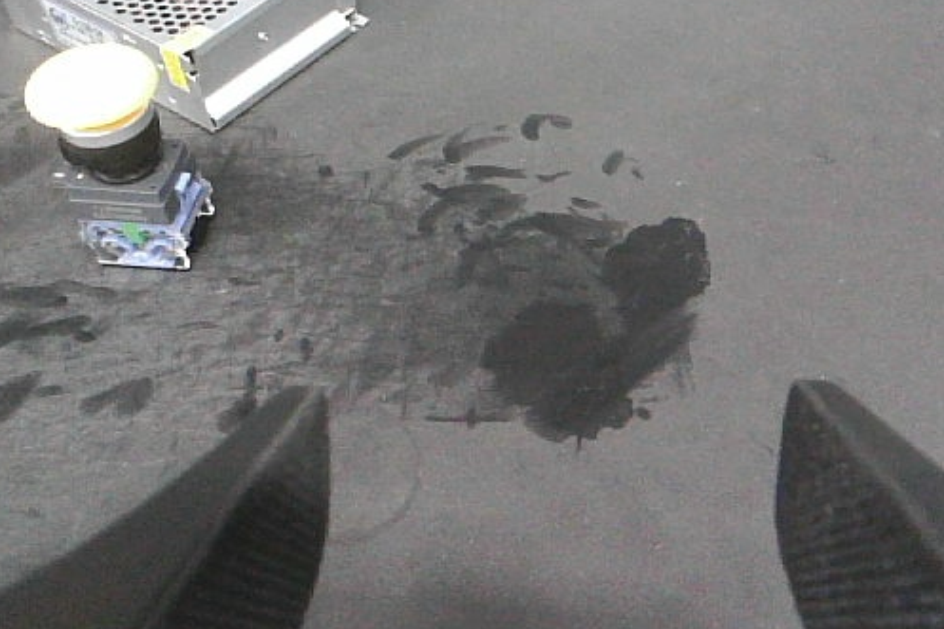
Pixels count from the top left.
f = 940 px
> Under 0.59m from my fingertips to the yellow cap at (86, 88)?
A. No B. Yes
B
